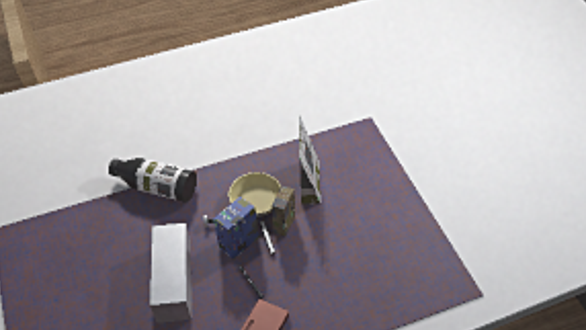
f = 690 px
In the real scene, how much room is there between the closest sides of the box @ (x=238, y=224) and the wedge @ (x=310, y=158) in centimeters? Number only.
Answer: 9.7
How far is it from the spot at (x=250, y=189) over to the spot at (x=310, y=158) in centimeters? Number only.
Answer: 11.6
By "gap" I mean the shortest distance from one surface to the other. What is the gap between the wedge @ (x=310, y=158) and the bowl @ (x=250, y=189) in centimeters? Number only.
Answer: 3.2
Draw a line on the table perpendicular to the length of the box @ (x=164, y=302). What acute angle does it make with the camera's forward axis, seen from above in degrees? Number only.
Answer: 84
